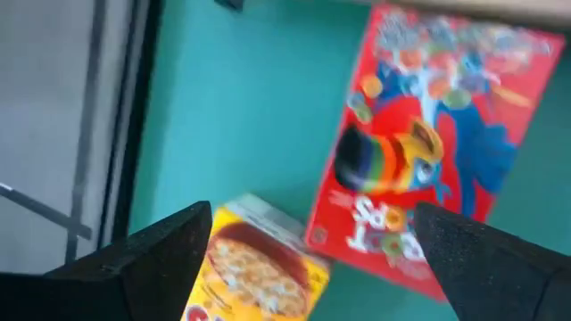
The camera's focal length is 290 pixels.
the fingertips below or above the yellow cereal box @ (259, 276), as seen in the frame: above
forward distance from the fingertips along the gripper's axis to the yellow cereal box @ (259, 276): 0.031 m
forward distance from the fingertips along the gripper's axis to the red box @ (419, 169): 0.019 m
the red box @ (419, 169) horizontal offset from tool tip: 0.046 m right
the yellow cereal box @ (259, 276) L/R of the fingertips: left
